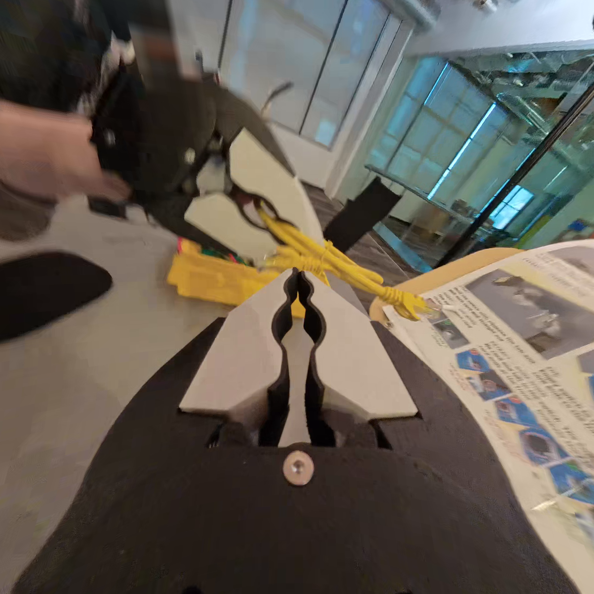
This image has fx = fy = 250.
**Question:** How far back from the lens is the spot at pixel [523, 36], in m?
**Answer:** The spot at pixel [523, 36] has a depth from the camera of 2.457 m.

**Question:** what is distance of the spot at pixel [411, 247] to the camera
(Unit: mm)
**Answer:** Relative to the camera, the spot at pixel [411, 247] sits at a depth of 4544 mm.

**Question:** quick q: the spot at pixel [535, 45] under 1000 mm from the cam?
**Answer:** Nope

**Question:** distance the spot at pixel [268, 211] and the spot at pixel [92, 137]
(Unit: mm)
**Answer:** The straight-line distance between the spot at pixel [268, 211] and the spot at pixel [92, 137] is 108 mm.

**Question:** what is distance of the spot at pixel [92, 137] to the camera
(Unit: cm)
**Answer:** The spot at pixel [92, 137] lies at roughly 14.0 cm from the camera.

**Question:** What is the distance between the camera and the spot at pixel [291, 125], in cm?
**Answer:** The spot at pixel [291, 125] lies at roughly 454.0 cm from the camera.

